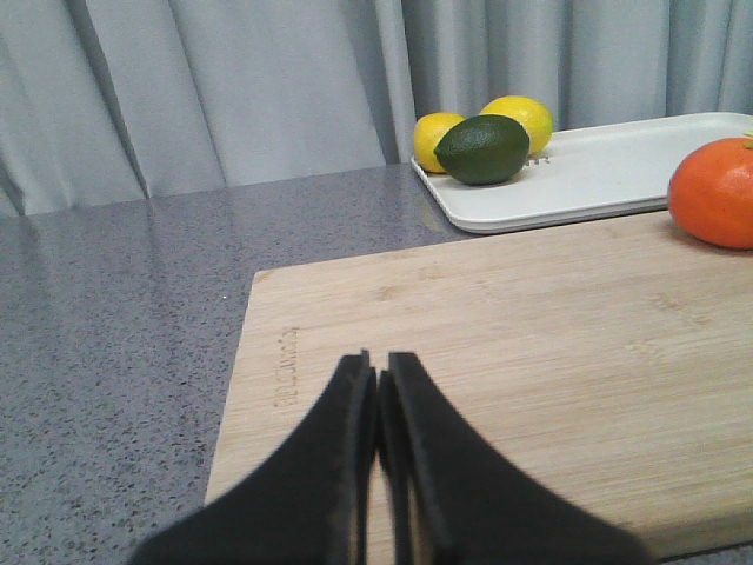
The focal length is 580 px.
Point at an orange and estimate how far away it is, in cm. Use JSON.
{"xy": [714, 192], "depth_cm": 32.0}
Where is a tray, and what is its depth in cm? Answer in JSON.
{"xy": [612, 170], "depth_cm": 55.1}
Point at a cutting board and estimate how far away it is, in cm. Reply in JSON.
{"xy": [495, 354], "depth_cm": 26.0}
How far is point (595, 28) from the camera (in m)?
0.69
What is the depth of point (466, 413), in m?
0.22
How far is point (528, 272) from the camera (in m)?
0.34
